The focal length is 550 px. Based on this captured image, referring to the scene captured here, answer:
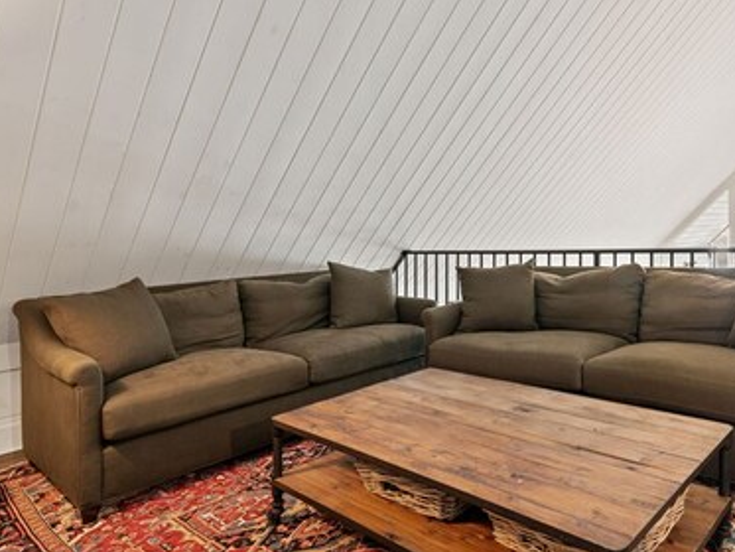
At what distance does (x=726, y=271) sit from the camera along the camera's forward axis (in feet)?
8.96

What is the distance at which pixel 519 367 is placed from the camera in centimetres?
287

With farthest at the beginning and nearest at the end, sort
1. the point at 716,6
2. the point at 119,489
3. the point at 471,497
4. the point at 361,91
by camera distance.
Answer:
the point at 716,6
the point at 361,91
the point at 119,489
the point at 471,497

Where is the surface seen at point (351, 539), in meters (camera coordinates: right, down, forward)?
(-0.03, 0.95, 2.11)

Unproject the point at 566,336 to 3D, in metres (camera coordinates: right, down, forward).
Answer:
(1.14, 0.34, 3.01)

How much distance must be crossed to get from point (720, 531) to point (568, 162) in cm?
336

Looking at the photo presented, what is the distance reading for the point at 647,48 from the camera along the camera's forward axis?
372 cm

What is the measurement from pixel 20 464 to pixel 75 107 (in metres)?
1.86

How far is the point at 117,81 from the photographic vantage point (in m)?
2.44

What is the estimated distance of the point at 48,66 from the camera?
7.47 ft

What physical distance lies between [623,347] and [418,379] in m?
1.09

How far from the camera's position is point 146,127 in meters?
2.69

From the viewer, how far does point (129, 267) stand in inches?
138

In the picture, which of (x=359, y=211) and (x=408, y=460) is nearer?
(x=408, y=460)

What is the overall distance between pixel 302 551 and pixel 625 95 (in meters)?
3.93

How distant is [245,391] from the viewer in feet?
9.46

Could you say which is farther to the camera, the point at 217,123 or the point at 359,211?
the point at 359,211

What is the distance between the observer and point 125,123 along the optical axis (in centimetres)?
263

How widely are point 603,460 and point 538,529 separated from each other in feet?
1.31

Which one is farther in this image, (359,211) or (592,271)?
(359,211)

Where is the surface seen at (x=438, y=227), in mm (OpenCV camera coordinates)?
(636, -423, 4677)

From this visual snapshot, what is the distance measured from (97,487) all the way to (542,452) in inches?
71.9

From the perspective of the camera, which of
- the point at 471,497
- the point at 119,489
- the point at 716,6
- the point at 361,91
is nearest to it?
the point at 471,497
